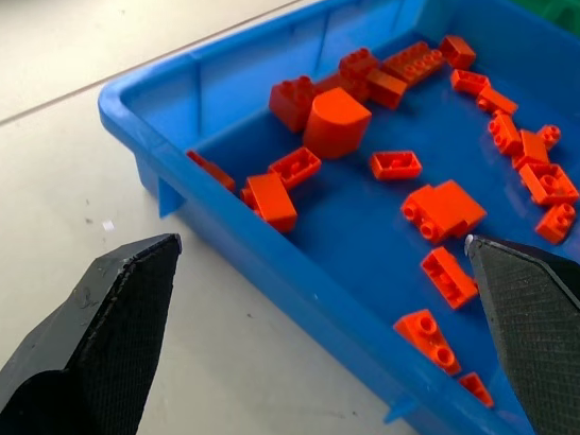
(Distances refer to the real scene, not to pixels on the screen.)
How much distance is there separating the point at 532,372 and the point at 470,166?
9.21 inches

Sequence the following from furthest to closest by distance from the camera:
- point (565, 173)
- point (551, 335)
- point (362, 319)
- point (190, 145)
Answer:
point (565, 173) > point (190, 145) > point (362, 319) > point (551, 335)

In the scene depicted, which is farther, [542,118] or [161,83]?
[542,118]

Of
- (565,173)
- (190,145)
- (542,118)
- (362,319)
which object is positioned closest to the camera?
(362,319)

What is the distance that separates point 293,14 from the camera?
250 mm

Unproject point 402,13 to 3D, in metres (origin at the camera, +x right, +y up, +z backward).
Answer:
(0.096, 0.177, -0.358)

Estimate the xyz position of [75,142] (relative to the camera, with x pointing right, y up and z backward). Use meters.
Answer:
(-0.120, 0.042, -0.232)

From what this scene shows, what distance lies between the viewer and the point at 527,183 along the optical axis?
279 millimetres

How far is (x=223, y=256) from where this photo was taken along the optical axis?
206 mm

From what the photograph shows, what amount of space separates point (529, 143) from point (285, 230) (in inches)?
7.74

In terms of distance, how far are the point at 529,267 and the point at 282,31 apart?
210mm

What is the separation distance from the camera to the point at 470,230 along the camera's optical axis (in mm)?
244

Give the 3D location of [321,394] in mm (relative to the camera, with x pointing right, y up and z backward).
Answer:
(13, -77, -180)

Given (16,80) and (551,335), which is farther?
(16,80)

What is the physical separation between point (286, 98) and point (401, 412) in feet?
0.609

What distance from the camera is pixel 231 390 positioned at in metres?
0.171

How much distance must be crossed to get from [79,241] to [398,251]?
164 mm

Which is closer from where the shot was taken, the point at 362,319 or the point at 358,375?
the point at 362,319

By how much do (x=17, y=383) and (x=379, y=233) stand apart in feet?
0.655

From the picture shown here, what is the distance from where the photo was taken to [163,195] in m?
0.192

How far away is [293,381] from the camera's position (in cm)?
18.1

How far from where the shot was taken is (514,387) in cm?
8.1

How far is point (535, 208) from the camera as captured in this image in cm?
27.4
